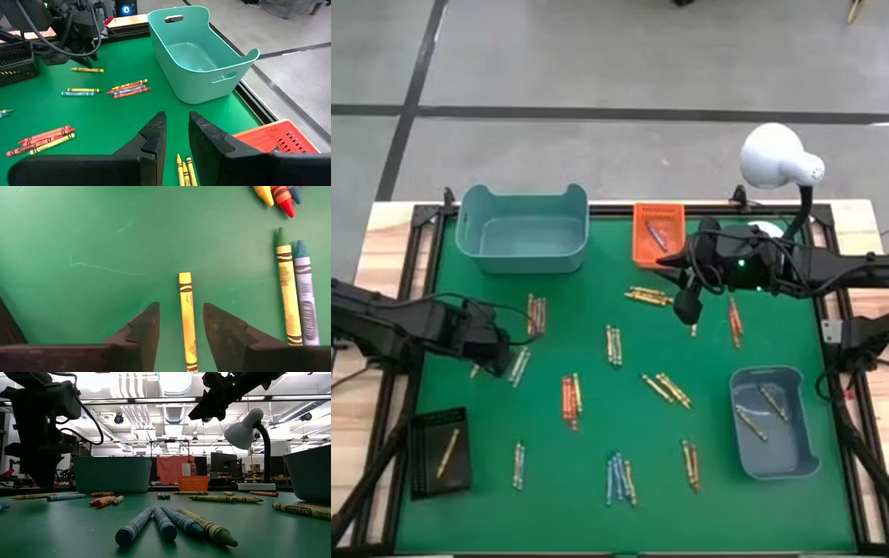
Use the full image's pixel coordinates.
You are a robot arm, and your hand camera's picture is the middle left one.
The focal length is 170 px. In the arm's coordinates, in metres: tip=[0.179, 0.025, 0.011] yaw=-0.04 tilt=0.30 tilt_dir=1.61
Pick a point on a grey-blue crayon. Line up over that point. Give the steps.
Grey-blue crayon: at (303, 294)
Where the gripper would land: (181, 305)
Gap right in the picture ≈ 0.089 m
Gap up in the picture ≈ 0.009 m
Picture right, in the arm's axes = (cos(yaw), sin(yaw)) = (cos(-0.04), sin(-0.04)) = (0.999, -0.040)
Picture up, in the arm's axes = (-sin(yaw), cos(yaw)) = (0.040, 0.999)
Move = gap right × picture right + gap up × picture up = 0.089 × (0.999, -0.040) + 0.009 × (0.040, 0.999) = (0.089, 0.005) m
Goal = tip + move = (0.179, 0.025) + (0.089, 0.005) = (0.268, 0.030) m
Distance to move = √(0.089² + 0.005²) = 0.089 m
Lined up before the move (within 0.02 m)? 0.089 ≥ 0.02, so no
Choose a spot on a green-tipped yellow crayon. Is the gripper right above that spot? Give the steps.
Green-tipped yellow crayon: at (284, 287)
Where the gripper would land: (181, 305)
Gap right in the picture ≈ 0.075 m
Gap up in the picture ≈ 0.014 m
Picture right, in the arm's axes = (cos(yaw), sin(yaw)) = (cos(-0.04), sin(-0.04)) = (0.999, -0.040)
Picture up, in the arm's axes = (-sin(yaw), cos(yaw)) = (0.040, 0.999)
Move = gap right × picture right + gap up × picture up = 0.075 × (0.999, -0.040) + 0.014 × (0.040, 0.999) = (0.075, 0.011) m
Goal = tip + move = (0.179, 0.025) + (0.075, 0.011) = (0.254, 0.036) m
Distance to move = √(0.075² + 0.011²) = 0.076 m
Lined up (within 0.02 m)? 0.076 ≥ 0.02, so no
